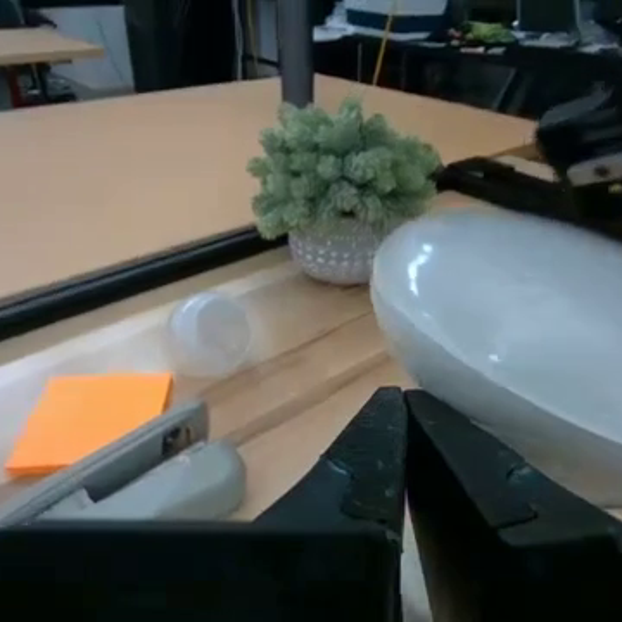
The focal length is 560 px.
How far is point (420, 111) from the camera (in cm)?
108.4
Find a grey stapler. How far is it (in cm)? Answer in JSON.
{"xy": [161, 474], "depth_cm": 26.4}
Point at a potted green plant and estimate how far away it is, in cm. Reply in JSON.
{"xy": [344, 171], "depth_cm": 40.1}
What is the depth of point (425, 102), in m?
1.15
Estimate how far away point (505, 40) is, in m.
2.17
